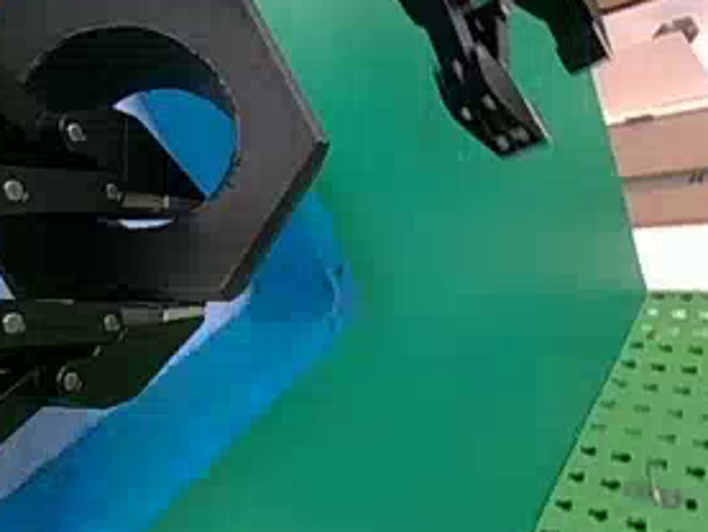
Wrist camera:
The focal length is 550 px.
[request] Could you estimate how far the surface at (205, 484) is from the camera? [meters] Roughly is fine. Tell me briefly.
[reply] Relative to the camera, the surface at (205, 484) sits at a depth of 0.41 m.
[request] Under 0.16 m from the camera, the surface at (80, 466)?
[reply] no
